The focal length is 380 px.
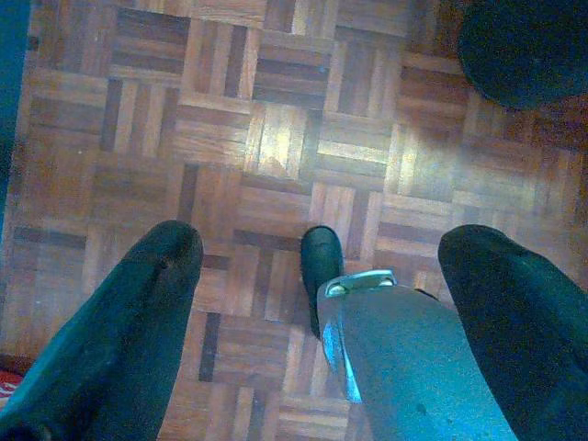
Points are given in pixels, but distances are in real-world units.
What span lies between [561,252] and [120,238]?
764mm

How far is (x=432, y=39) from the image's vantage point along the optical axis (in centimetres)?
63.3

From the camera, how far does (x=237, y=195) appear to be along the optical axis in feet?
2.10

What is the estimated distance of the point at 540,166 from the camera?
0.65 metres

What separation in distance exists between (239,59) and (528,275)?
2.114ft

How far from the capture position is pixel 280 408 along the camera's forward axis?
2.121 ft

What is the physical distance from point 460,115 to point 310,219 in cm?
31.4

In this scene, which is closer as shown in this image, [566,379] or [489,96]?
[566,379]

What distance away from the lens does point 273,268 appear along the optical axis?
0.64 m

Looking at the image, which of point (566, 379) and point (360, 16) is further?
point (360, 16)

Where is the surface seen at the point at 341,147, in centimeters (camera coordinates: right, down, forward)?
(7.7, -12.3, 64.2)

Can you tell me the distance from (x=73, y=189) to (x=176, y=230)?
25.51 inches

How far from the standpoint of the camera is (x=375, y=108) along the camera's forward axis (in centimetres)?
64.1

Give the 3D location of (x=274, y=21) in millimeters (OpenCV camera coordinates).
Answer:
(-37, -334, 630)

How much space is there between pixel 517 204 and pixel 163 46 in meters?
0.67

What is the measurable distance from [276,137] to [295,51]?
0.486ft

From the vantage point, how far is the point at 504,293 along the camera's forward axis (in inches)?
2.94

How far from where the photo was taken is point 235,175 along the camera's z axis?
25.26 inches

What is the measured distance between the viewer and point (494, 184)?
2.129 feet

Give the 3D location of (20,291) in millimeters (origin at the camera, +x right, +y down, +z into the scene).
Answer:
(-473, 124, 640)
